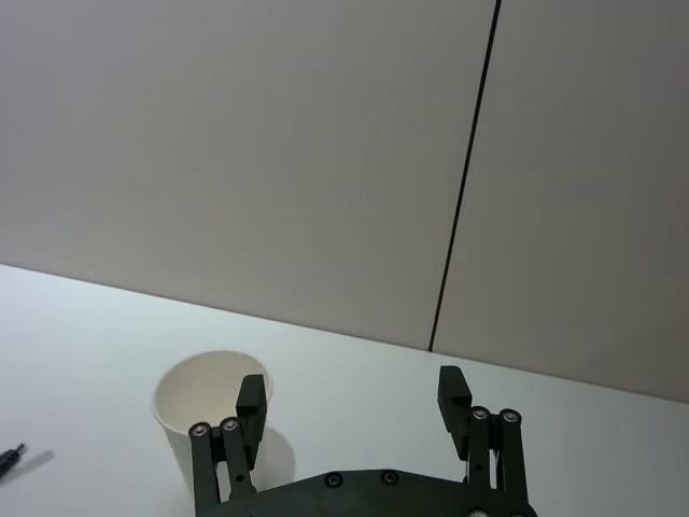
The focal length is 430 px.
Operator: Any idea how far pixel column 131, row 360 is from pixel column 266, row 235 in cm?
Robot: about 21.8 centimetres
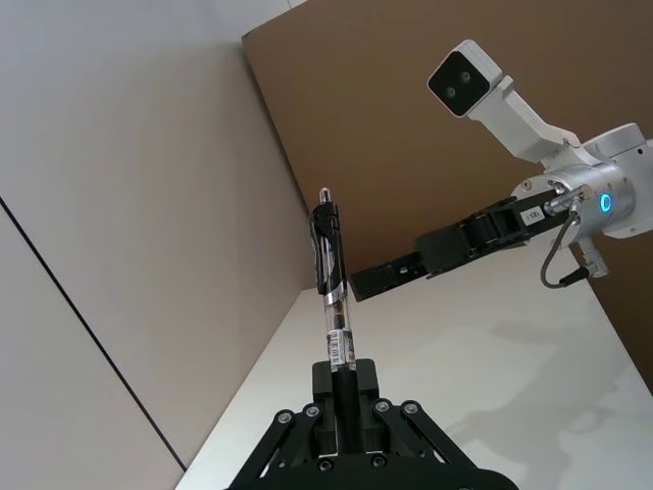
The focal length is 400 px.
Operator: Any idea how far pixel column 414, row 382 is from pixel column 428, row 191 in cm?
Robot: about 40.3 centimetres
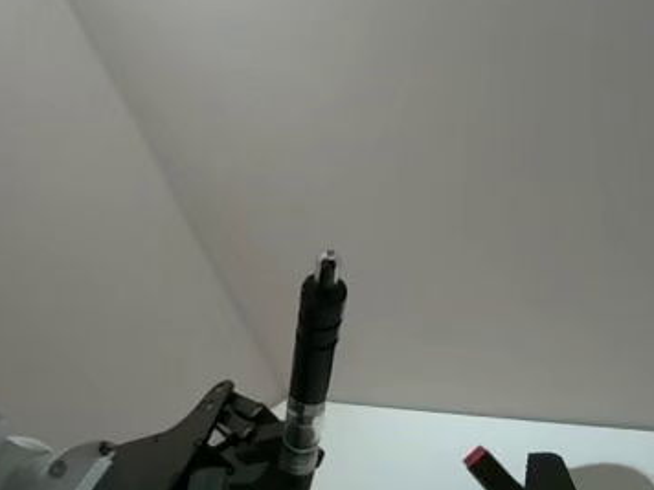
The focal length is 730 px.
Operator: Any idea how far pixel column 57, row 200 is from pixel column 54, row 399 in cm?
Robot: about 22.7 centimetres
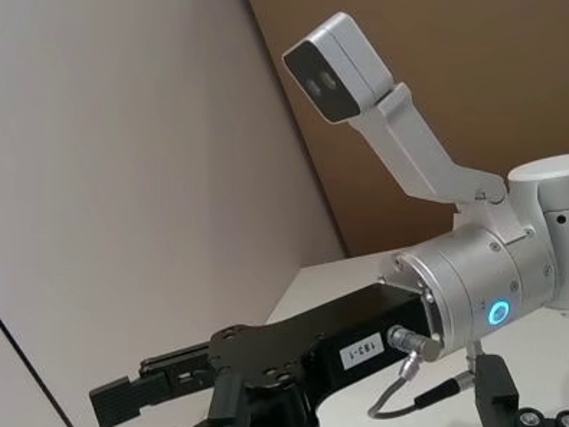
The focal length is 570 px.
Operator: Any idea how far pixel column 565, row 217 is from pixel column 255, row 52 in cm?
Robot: about 65.1 centimetres
